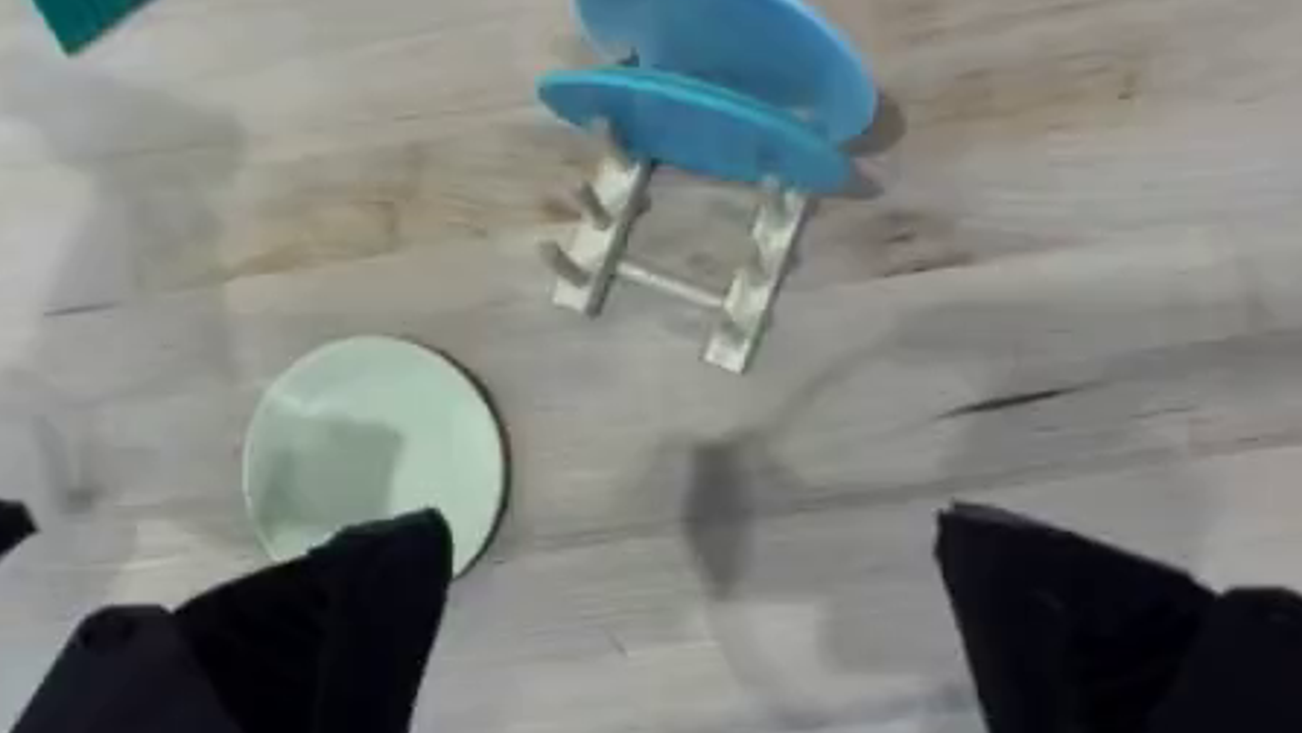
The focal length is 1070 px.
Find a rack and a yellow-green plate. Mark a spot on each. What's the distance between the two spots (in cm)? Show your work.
Rack: at (681, 240), depth ≈ 44.7 cm
Yellow-green plate: at (372, 451), depth ≈ 45.7 cm
Gap across the image ≈ 15.9 cm
Depth gap = 45.7 − 44.7 = 1.0 cm
Total distance = √(gap across the image² + depth gap²) = √(15.9² + 1.0²) = 15.9 cm
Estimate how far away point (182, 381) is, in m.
0.47
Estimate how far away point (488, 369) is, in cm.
45.6
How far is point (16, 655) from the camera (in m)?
0.48
